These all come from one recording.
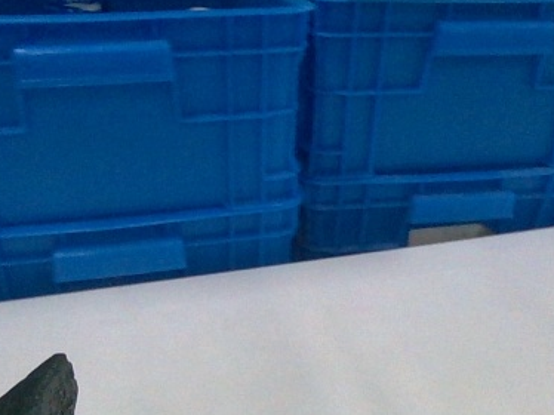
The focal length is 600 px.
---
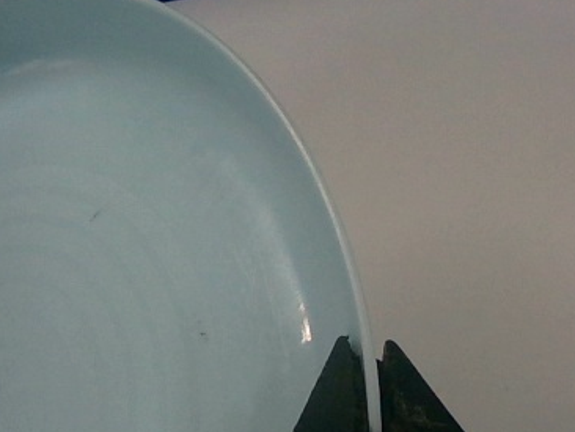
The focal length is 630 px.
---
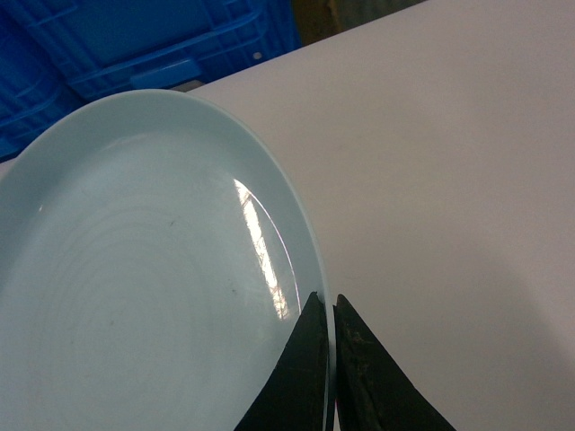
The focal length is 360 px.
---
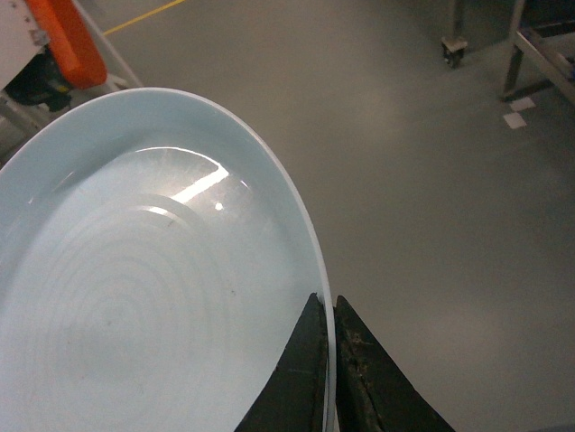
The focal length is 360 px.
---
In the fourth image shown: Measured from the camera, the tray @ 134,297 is one hundred thirty-four millimetres away.
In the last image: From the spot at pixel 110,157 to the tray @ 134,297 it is sixty-four millimetres.
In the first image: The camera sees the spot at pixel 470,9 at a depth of five hundred millimetres.
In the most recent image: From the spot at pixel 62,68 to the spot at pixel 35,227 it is one thousand four hundred twenty millimetres.
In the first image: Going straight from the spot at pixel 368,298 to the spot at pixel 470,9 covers two hundred fifty-two millimetres.
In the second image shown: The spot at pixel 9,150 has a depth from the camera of one hundred forty-seven millimetres.
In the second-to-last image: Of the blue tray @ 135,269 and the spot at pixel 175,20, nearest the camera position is the blue tray @ 135,269.
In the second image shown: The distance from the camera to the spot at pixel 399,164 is three hundred thirty-two millimetres.
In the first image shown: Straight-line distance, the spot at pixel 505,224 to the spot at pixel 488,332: one hundred ninety-seven millimetres.
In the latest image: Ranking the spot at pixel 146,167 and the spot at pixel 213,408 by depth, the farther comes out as the spot at pixel 146,167.
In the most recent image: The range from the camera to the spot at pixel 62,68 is one thousand two hundred eighty-seven millimetres.
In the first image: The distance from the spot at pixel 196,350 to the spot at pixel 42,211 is one hundred sixty-three millimetres.
